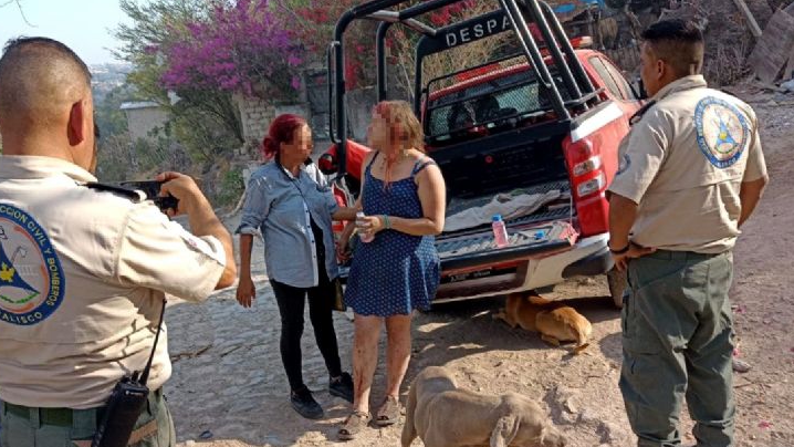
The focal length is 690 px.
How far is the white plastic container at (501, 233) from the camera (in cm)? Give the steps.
Edge pixels: (497, 214), (502, 247)
Real size ≈ 22.5 cm
Size in pixels = √((502 - 497)² + (247 - 214)²) = 33 px
Depth = focal length × real size / size in pixels = 690 × 22.5 / 33 = 470.5 cm
